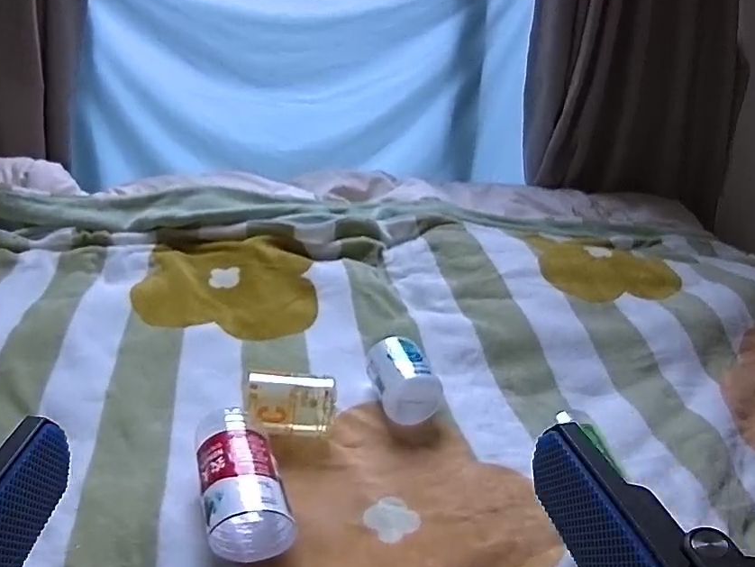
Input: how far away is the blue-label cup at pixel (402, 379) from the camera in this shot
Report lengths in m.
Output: It's roughly 0.544m from the lens.
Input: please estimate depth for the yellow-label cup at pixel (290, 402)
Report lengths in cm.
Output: I'd say 52.0cm.
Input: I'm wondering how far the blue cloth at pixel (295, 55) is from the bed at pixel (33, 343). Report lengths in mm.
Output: Straight line: 844mm.
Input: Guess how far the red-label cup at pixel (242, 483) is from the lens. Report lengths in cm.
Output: 38.3cm.
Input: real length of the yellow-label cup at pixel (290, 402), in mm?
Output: Roughly 86mm.
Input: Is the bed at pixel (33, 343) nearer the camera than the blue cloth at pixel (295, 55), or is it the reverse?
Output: Going with the bed.
